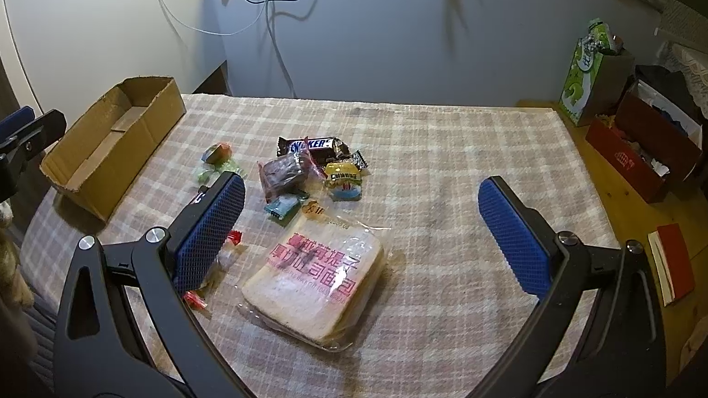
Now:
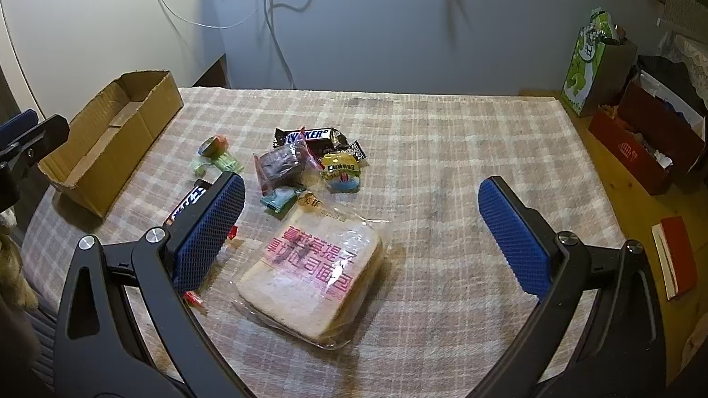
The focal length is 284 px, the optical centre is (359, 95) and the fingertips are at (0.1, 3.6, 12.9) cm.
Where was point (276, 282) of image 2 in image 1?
[280, 286]
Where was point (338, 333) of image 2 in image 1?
[340, 336]
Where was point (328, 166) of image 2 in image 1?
[330, 175]
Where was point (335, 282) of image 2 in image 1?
[339, 286]
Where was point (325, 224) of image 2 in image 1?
[328, 231]
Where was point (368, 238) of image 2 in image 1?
[370, 244]
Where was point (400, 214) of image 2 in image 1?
[400, 221]
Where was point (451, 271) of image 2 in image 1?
[450, 277]
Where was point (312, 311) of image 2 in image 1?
[316, 315]
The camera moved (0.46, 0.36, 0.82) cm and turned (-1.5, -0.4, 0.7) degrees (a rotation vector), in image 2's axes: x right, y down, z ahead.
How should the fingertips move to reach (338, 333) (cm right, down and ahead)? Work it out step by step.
Match in image 1: (340, 336)
Lens distortion: too large to triangulate
Depth by eye ≈ 13.9 cm
Right of the camera ≈ -1.4 cm
Down from the camera ≈ 15.9 cm
Offset = (right, down, depth) - fingertips = (-1.4, 15.9, 13.9) - (0.1, 3.6, 12.9) = (-1.5, 12.3, 1.0) cm
If I closed now, would that point be between the fingertips? no
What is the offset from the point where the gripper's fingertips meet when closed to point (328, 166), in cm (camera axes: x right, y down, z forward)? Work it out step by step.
Match in image 1: (330, 175)
Lens distortion: small
Without the rotation = (330, 175) rotated by (1.5, 0.4, -0.7) degrees = (333, 167)
Disparity in x = 333 - 328 = 5 px, too small to triangulate
Depth by eye ≈ 27.3 cm
Right of the camera ≈ -3.1 cm
Down from the camera ≈ 7.0 cm
Offset = (right, down, depth) - fingertips = (-3.1, 7.0, 27.3) - (0.1, 3.6, 12.9) = (-3.2, 3.4, 14.4) cm
If I closed now, would that point be between the fingertips? no
